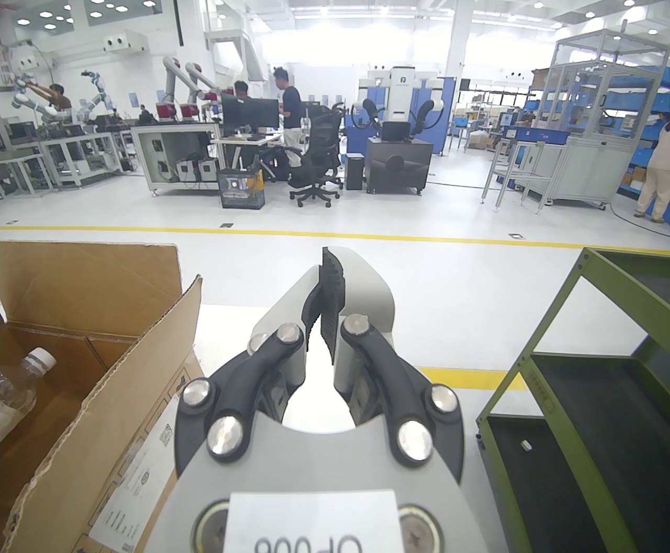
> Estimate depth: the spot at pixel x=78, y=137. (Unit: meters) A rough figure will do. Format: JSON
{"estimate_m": 3.52}
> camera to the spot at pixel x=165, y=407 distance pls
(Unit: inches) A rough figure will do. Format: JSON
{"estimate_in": 10}
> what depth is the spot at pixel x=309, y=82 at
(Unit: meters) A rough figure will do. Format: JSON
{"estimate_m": 5.59}
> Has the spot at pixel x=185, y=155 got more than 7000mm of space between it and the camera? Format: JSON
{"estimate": false}
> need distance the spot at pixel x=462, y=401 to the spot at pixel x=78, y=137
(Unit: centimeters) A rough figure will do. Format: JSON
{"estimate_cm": 554}
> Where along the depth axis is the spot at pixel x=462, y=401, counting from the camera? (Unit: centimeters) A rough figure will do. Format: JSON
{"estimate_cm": 97}
